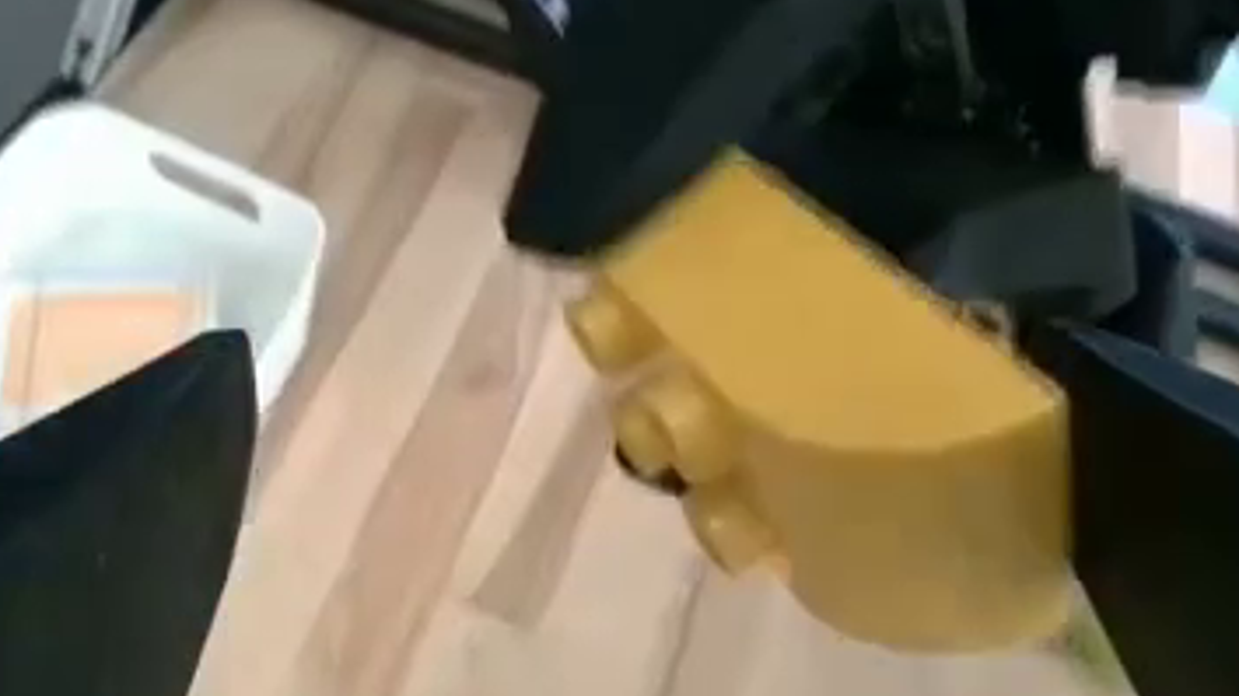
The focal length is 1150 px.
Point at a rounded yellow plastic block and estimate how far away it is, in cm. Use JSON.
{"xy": [855, 428], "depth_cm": 9.6}
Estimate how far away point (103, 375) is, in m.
0.46
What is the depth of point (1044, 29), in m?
0.17
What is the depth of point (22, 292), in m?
0.48
